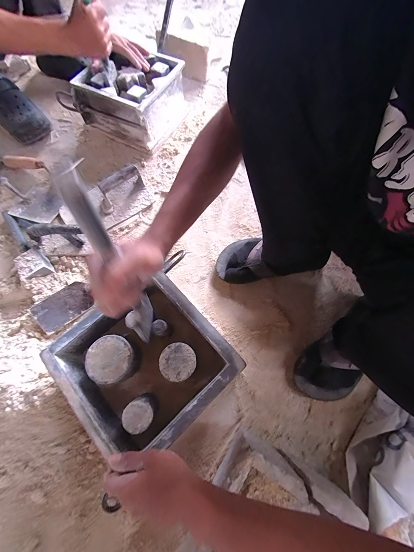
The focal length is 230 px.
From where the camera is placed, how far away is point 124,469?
308 mm

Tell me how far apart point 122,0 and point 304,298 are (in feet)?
5.174

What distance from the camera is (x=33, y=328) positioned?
486mm

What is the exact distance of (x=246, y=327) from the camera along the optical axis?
1.670ft

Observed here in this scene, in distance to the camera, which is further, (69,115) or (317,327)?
(69,115)

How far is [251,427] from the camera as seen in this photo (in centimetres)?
43.7

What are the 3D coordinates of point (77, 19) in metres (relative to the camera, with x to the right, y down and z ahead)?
(-0.277, -0.547, 0.486)

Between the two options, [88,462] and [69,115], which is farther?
[69,115]

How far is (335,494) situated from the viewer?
1.115 feet

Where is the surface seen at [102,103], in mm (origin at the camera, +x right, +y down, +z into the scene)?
(-290, -478, 632)

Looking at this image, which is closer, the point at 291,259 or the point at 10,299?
the point at 291,259

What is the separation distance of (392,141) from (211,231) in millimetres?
440

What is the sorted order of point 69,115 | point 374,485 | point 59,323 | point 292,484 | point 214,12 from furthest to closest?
point 214,12, point 69,115, point 59,323, point 374,485, point 292,484

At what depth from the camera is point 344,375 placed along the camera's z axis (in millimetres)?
441

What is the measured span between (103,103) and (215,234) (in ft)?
1.567

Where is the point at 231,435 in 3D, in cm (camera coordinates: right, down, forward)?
(4.6, 30.2, 43.2)

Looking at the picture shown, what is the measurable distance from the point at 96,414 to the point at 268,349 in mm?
338

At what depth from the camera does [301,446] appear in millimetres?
433

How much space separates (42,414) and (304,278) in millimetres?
601

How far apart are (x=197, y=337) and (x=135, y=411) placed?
0.158m

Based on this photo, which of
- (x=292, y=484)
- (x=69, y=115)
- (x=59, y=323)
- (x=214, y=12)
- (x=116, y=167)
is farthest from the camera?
(x=214, y=12)

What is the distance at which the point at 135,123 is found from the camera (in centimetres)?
63.2

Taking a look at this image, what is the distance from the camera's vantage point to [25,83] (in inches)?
30.81
